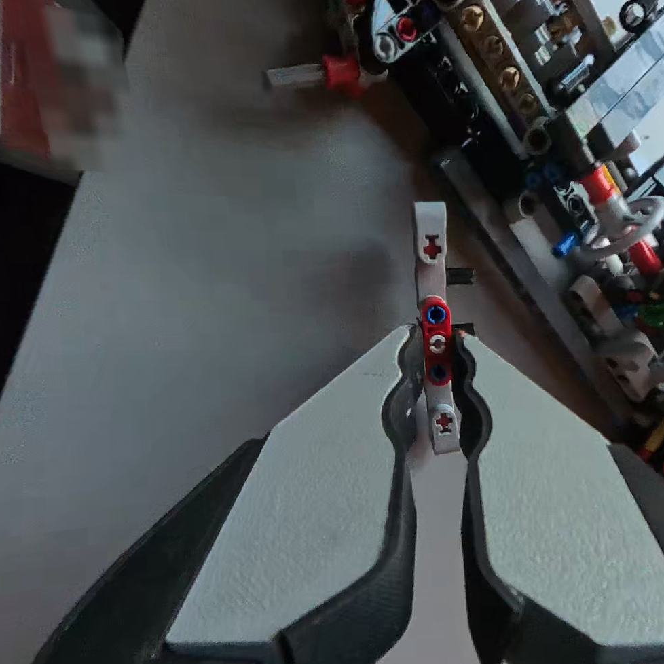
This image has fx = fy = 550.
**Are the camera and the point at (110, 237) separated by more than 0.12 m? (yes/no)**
Yes

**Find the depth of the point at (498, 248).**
Roughly 0.169 m

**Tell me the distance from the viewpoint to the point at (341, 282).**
Roughly 0.164 m

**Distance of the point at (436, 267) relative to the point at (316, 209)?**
Roughly 0.038 m

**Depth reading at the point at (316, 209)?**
Roughly 0.162 m

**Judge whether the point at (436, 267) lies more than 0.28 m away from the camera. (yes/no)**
No

